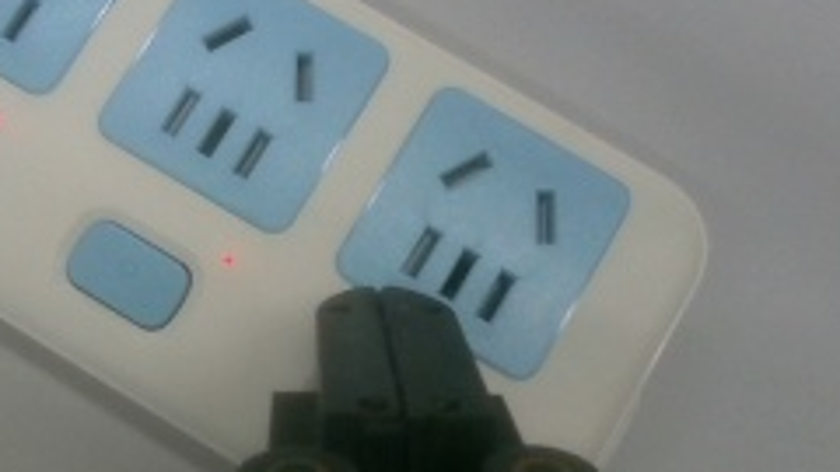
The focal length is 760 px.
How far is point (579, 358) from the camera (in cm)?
11.2
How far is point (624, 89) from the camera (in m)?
0.15
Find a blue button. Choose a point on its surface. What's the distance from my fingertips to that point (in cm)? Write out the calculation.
Where the fingertips would meet: at (370, 344), depth ≈ 11.2 cm
Blue button: at (124, 270), depth ≈ 11.3 cm
Ahead = object depth − fingertip depth = 11.3 − 11.2 = 0.1 cm
Right of the fingertips ≈ -3.6 cm
Down from the fingertips ≈ -1.1 cm
Distance = √(ahead² + right² + down²) = √(0.1² + (-3.6)² + (-1.1)²) = 3.8 cm
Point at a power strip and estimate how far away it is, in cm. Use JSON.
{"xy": [138, 134], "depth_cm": 11.5}
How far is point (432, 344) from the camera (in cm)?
8.5
